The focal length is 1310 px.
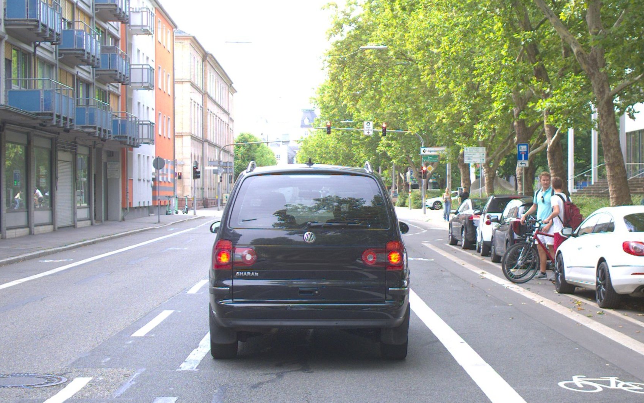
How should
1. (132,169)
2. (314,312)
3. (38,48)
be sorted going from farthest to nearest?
(132,169), (38,48), (314,312)

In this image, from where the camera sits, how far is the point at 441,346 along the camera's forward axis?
12.9 meters

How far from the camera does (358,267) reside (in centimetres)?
1055

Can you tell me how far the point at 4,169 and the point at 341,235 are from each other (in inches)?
1151

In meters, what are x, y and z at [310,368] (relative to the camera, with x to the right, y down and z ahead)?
(-0.09, 1.41, 11.12)

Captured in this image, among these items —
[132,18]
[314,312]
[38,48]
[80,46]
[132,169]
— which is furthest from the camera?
[132,169]

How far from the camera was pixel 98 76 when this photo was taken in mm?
53587

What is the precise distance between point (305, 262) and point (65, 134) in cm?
3788

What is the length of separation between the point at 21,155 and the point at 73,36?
4.27 m

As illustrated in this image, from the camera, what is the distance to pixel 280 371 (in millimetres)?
10915

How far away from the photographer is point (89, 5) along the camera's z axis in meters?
52.1

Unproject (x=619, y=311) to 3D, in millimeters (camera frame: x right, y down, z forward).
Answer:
(4035, 1472, 17675)

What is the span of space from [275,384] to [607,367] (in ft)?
10.7

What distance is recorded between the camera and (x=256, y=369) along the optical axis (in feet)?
36.5

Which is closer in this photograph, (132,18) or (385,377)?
(385,377)

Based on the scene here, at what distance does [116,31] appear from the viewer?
59.4m

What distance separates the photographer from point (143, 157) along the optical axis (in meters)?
66.8

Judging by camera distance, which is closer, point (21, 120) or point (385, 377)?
point (385, 377)

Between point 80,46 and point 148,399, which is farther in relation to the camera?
point 80,46

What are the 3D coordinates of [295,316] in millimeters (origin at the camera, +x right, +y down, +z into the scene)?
(-209, 906, 10372)

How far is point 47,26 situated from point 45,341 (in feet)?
92.3

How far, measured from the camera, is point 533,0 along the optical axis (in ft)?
146

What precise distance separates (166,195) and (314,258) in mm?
66854
